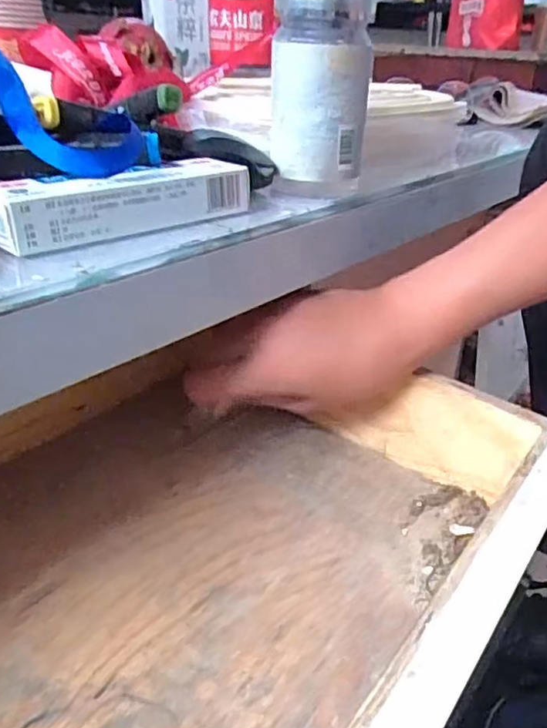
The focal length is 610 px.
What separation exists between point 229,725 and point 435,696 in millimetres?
130

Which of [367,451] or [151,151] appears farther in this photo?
[367,451]

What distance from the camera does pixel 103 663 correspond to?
0.904 ft

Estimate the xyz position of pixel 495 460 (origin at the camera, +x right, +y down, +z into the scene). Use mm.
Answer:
(137, 60, 364)

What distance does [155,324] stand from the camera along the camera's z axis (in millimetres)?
281

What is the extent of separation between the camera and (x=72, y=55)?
41.3 centimetres

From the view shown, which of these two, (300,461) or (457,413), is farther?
(300,461)

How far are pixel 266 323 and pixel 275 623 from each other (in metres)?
0.166

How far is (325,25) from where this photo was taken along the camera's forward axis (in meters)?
0.325

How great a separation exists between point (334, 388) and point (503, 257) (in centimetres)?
12.0

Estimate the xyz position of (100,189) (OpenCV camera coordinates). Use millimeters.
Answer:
(-74, -75, 272)

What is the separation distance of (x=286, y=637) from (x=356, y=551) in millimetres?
71

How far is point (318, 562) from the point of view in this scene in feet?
1.102

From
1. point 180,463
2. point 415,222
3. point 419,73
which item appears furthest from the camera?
point 419,73

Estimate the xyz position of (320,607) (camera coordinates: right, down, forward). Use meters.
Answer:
(0.025, 0.128, 0.311)

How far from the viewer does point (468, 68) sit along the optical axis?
237.6 cm

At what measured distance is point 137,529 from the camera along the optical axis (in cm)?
34.9

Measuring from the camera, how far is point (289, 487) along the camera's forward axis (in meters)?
0.386

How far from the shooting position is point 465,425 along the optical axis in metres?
0.372

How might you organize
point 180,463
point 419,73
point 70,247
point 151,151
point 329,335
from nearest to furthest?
1. point 70,247
2. point 151,151
3. point 329,335
4. point 180,463
5. point 419,73

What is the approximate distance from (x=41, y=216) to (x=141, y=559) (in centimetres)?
18.4

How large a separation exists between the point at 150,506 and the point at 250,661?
4.65 inches

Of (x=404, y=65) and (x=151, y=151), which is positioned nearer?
(x=151, y=151)
